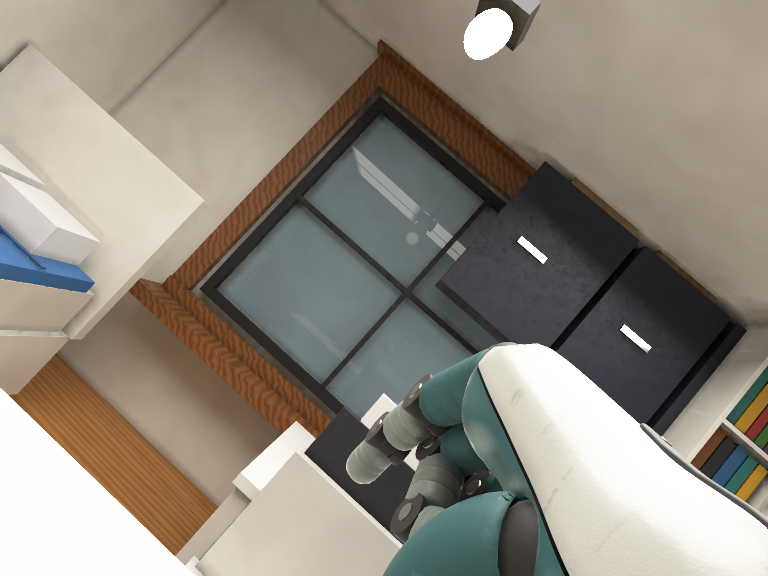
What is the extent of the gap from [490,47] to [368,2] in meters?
1.557

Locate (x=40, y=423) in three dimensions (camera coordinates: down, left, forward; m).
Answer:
(0.627, 1.590, 2.375)

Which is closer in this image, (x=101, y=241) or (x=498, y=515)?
(x=498, y=515)

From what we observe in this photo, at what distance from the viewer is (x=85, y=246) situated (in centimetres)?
216.0

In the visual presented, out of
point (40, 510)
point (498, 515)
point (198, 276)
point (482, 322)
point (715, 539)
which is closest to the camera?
point (715, 539)

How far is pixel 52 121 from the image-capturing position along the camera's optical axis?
7.832 feet

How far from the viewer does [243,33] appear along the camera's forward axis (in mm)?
3267

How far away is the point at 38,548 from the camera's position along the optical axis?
0.502 m

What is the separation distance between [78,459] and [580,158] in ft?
9.264

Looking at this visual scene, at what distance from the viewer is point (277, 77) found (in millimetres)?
3238

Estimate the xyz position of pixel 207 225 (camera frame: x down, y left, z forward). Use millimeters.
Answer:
(-382, 1078, 3133)

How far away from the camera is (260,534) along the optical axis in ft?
4.520

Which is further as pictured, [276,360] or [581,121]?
[276,360]

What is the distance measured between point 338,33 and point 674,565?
142.70 inches

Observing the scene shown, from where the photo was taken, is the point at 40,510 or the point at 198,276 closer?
the point at 40,510

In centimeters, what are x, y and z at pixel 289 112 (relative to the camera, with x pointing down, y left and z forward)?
(-109.9, 59.2, 321.4)

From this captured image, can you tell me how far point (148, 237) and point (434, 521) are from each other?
249.5cm

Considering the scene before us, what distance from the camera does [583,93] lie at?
2207 millimetres

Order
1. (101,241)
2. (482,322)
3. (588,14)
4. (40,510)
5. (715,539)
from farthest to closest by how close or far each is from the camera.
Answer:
1. (482,322)
2. (101,241)
3. (588,14)
4. (40,510)
5. (715,539)

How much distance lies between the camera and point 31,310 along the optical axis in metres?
1.976

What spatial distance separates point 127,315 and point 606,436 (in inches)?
132.72

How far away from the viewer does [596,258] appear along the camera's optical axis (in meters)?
2.724

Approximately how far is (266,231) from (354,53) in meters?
1.278
